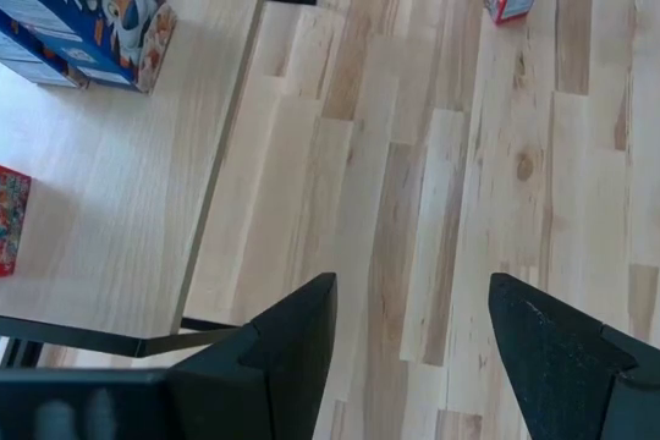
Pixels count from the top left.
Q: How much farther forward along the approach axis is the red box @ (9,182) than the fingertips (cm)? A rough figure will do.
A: 17 cm
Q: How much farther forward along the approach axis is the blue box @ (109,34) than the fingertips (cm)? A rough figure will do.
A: 18 cm
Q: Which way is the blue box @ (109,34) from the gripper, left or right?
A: Left
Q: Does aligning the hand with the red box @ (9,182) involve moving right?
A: Nope
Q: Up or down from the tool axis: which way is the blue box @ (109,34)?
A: Up
